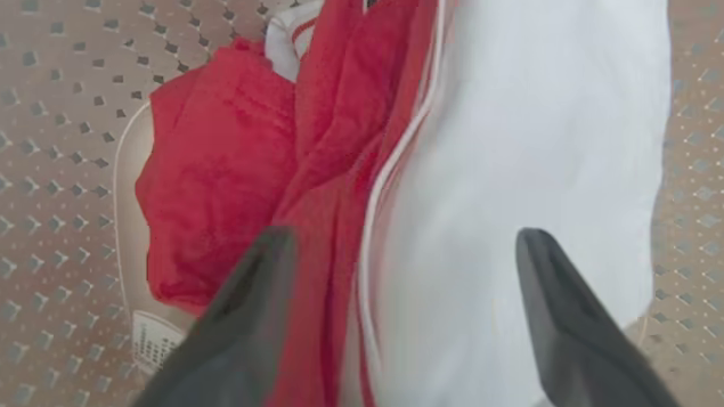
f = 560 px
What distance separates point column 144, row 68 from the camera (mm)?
190mm
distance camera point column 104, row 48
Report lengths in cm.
17.9cm
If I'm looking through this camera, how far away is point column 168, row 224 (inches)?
6.6in
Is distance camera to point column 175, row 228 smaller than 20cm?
yes
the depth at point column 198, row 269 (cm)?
16.9cm
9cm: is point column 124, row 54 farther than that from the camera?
yes
